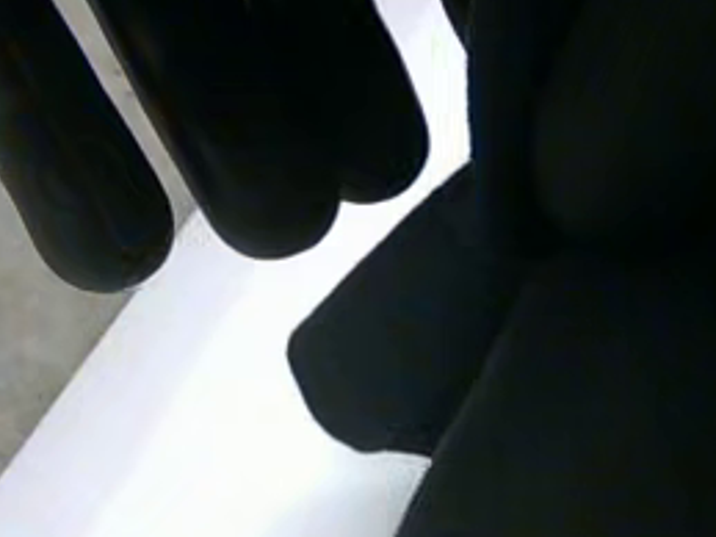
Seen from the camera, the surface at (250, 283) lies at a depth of 37 cm.
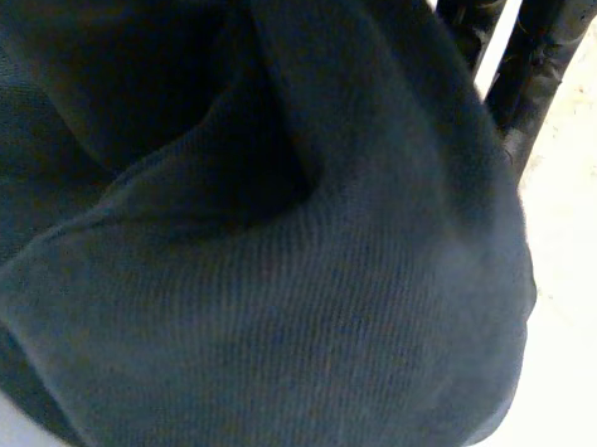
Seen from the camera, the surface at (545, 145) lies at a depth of 56 cm.
